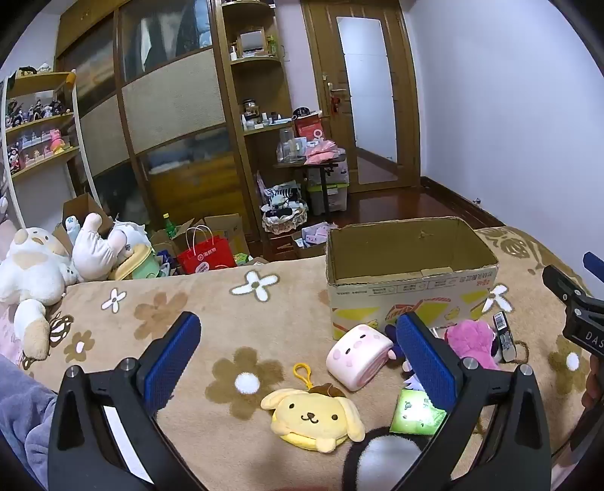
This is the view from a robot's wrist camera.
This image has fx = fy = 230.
Between the flower-patterned plush blanket located at 227,321 and the surface at 167,108, how much farther out is the latter?
=> 62.3 cm.
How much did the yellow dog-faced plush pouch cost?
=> I can't tell from the photo what the pouch cost.
Does the surface at 194,142 appear deeper in the image than the surface at 218,264? (Y/N)
=> Y.
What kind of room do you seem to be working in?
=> It looks like a bedroom, with a wardrobe, a door and a bed-like surface covered by a soft blanket.
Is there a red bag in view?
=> Yes, there is a red bag in the background, near some cardboard boxes.
Report the depth value at the wooden door located at 362,94.
=> 161.8 cm.
distance from camera to the tall wooden wardrobe located at 170,113?
=> 102.4 cm.
